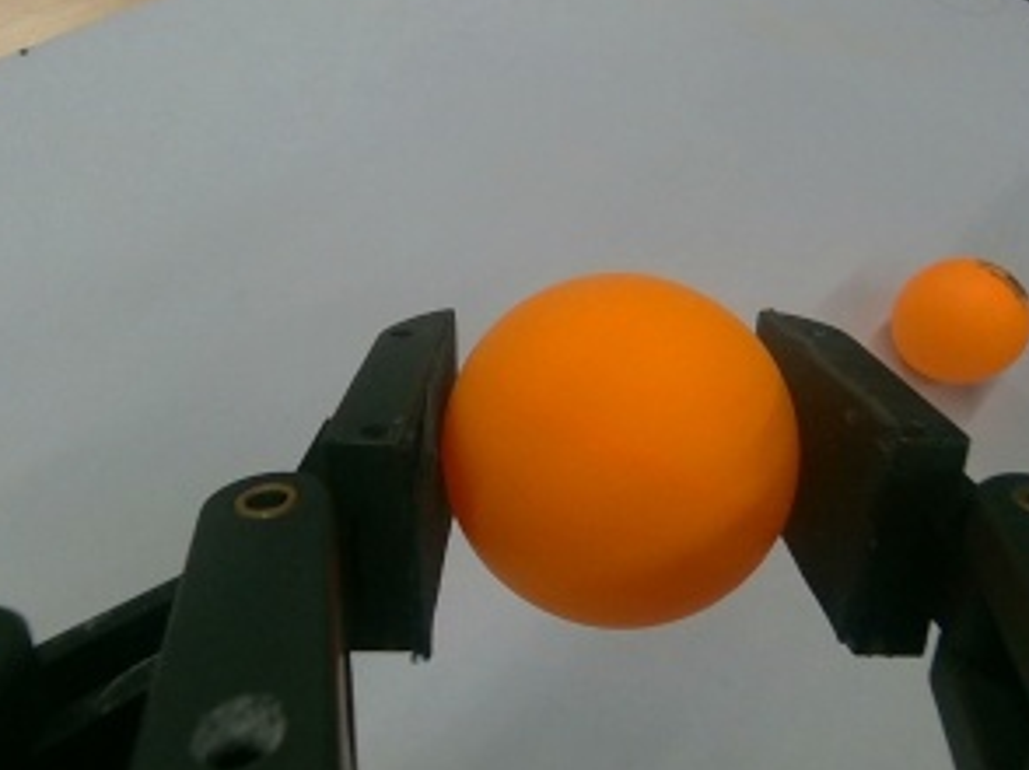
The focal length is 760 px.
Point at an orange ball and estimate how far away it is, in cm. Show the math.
Location: (617, 439)
Edges: (496, 326), (746, 576)
Apparent size = sqrt((746 - 496)^2 + (576 - 326)^2) = 354 px
True size: about 4.1 cm
Distance from the camera = focal length * true size / apparent size = 760 * 4.1 / 354 = 8.8 cm
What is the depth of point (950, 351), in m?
0.232
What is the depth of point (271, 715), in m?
0.050
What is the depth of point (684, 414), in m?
0.081
